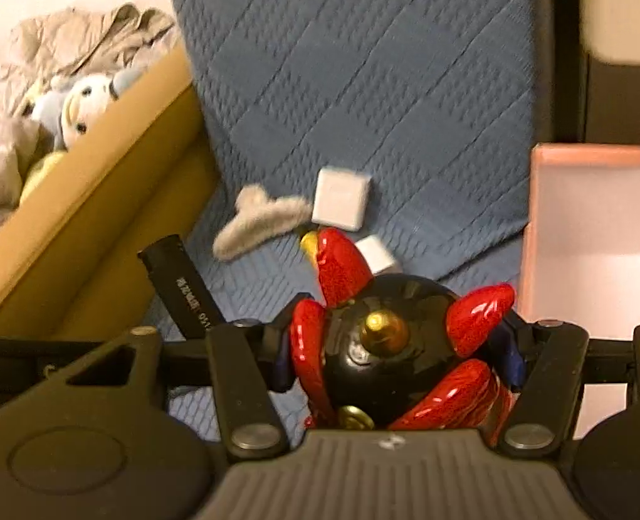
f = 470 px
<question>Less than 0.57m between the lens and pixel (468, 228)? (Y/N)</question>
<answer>Y</answer>
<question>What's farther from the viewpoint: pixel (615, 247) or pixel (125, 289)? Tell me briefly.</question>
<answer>Of the two, pixel (615, 247) and pixel (125, 289), the farther is pixel (125, 289).</answer>
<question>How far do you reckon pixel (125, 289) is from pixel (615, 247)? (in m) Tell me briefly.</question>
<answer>The segment joining pixel (125, 289) and pixel (615, 247) has a length of 0.435m.</answer>
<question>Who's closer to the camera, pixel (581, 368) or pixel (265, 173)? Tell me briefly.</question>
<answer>The nearer to the camera, of pixel (581, 368) and pixel (265, 173), is pixel (581, 368).</answer>
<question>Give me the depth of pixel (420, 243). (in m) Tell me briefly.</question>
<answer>From where the picture was taken, pixel (420, 243) is about 0.406m away.</answer>
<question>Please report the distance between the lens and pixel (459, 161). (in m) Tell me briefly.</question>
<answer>Pixel (459, 161) has a depth from the camera of 0.360m.</answer>
